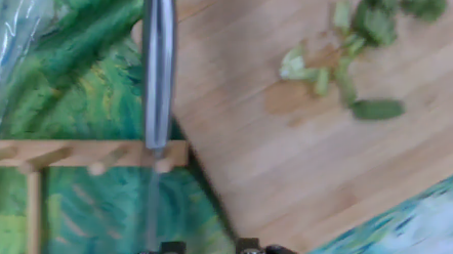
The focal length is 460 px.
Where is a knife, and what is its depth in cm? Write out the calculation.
Location: (160, 16)
Edge pixels: (143, 108), (170, 108)
Span in pixels = 170 - 143 = 27 px
True span ≈ 1.7 cm
Distance = focal length * true span / span in pixels = 460 * 1.7 / 27 = 29.0 cm
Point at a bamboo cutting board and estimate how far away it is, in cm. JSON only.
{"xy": [310, 170], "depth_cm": 39.1}
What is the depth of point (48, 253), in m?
0.404
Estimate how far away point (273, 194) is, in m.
0.392
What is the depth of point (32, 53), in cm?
37.3
